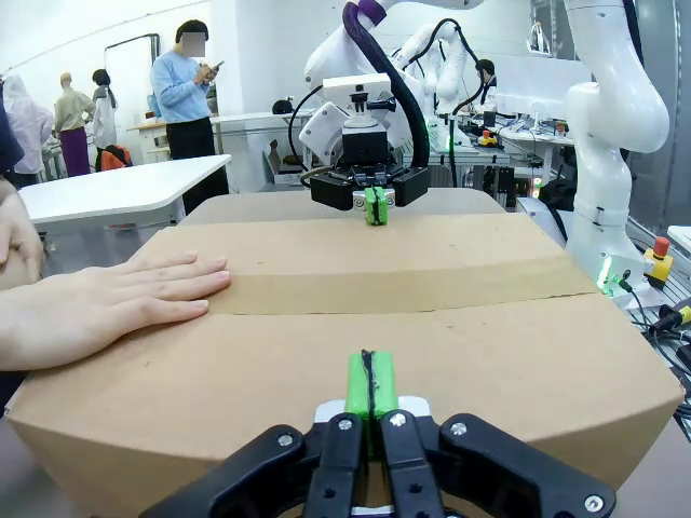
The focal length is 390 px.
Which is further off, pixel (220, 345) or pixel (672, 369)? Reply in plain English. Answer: My answer is pixel (672, 369).
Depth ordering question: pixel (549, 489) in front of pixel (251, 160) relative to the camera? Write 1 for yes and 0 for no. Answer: 1
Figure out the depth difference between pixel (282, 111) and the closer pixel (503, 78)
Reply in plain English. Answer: Just about 1232 millimetres.
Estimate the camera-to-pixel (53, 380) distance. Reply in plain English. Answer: Depth: 167 millimetres.
